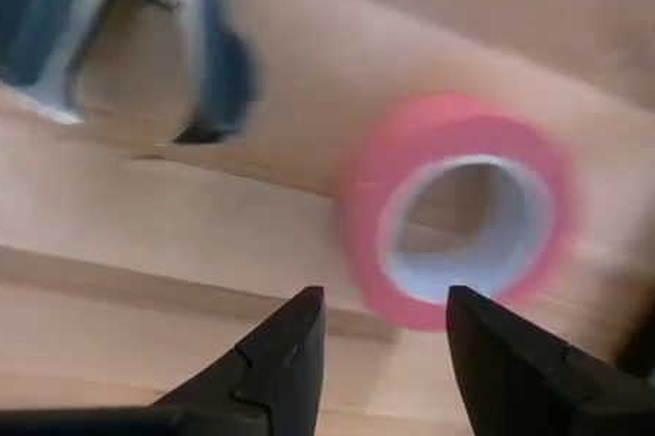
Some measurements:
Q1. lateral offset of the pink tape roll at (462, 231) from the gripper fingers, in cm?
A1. Right by 2.2 centimeters

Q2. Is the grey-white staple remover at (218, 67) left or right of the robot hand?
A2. Left

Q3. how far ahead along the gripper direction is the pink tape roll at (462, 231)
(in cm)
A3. Approximately 2.9 centimeters

